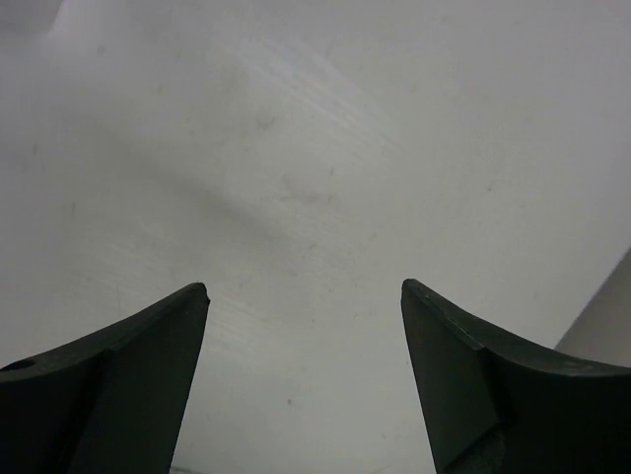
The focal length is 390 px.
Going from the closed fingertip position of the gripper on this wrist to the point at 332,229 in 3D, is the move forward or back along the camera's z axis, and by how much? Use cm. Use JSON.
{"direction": "forward", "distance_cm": 12.3}

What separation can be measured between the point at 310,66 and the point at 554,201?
23.1 centimetres

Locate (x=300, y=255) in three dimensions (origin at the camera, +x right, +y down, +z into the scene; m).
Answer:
(-0.012, 0.011, 0.272)

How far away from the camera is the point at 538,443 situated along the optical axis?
6.1 cm

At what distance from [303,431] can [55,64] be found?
0.992 feet

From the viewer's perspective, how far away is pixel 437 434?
4.23 inches

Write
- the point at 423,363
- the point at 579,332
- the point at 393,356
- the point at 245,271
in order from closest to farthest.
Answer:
the point at 423,363, the point at 245,271, the point at 393,356, the point at 579,332

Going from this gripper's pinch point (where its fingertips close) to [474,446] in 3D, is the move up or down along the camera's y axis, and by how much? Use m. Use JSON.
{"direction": "down", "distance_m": 0.025}

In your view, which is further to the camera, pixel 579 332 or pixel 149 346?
pixel 579 332

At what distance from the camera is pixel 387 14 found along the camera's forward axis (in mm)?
239

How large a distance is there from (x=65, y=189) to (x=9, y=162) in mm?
29

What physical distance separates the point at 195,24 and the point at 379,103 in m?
0.119

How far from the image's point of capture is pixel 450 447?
0.097 metres

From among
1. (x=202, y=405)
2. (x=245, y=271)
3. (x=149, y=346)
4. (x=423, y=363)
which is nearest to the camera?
(x=149, y=346)

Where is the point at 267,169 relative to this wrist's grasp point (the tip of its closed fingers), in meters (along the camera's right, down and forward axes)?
(-0.026, -0.064, 0.098)

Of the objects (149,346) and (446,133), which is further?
(446,133)

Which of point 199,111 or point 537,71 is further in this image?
point 537,71

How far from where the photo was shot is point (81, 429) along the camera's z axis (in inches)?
2.80

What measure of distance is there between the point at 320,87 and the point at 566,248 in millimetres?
261

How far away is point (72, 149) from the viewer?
0.214 meters

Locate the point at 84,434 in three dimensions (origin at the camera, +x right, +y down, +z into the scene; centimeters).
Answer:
(-4.4, 3.6, 7.2)

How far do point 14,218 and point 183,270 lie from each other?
9.6 cm

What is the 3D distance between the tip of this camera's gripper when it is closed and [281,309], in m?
0.136

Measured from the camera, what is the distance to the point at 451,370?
9.5 centimetres

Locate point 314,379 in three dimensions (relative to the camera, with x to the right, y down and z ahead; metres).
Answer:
(-0.003, 0.110, 0.307)

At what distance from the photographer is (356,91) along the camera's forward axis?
0.814 feet

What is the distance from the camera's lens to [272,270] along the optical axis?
0.883 feet
